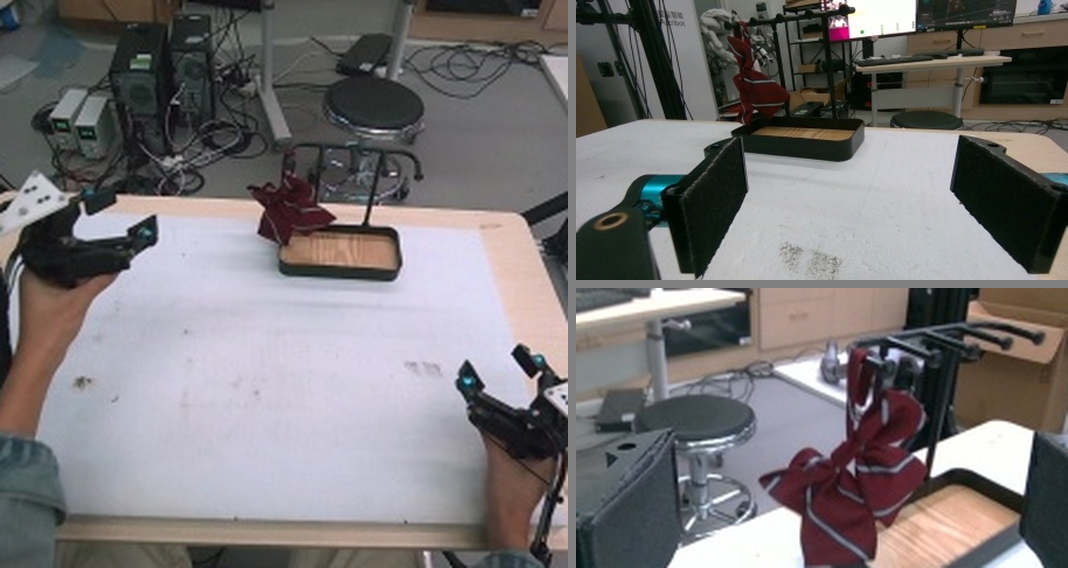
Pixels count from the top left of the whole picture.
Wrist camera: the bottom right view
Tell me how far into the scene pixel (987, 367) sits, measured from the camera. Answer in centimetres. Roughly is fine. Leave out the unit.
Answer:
204
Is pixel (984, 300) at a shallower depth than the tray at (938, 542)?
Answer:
no
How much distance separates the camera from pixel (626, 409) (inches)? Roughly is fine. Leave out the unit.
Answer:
87
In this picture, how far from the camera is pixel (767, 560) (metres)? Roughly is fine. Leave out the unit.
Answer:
0.41
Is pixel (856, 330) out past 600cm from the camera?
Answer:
no
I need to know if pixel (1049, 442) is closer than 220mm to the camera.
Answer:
yes
